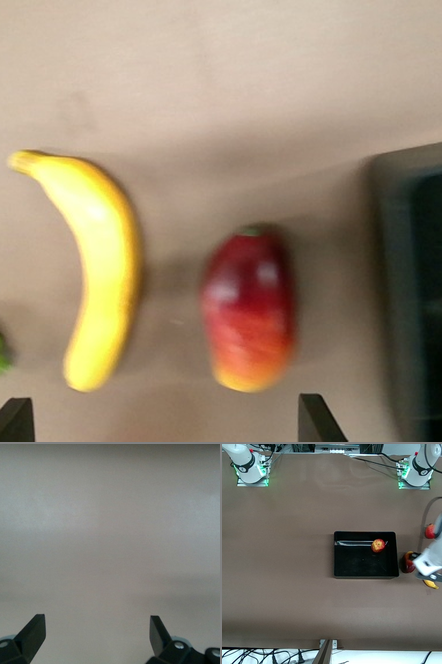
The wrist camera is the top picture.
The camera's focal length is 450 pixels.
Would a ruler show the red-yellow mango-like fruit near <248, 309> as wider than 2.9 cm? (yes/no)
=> Yes.
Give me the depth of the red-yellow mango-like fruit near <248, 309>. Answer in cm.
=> About 28.3 cm from the camera.
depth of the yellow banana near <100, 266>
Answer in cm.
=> It's 30.7 cm away.
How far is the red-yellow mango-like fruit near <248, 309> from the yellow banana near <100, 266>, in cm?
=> roughly 10.4 cm
